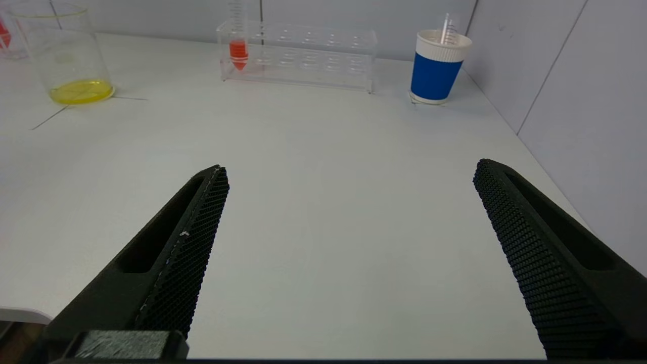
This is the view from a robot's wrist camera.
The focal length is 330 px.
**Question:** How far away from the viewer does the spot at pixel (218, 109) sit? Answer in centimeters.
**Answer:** 43.9 cm.

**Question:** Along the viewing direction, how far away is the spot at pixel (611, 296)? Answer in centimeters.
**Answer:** 6.8 cm.

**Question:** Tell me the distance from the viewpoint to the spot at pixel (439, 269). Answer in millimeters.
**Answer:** 265 mm.

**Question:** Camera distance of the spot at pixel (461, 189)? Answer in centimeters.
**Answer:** 34.8 cm.

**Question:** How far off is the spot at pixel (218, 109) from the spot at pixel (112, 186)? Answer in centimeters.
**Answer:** 17.6 cm.

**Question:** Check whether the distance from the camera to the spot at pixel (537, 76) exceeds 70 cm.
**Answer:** No.

